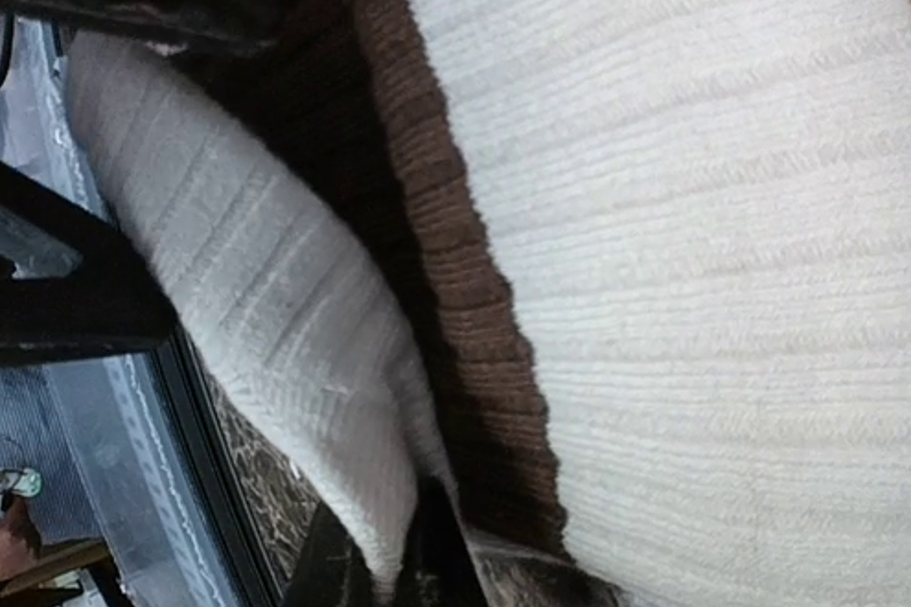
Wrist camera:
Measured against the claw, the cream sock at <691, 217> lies right.
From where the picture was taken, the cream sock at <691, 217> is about 4.7 cm away.
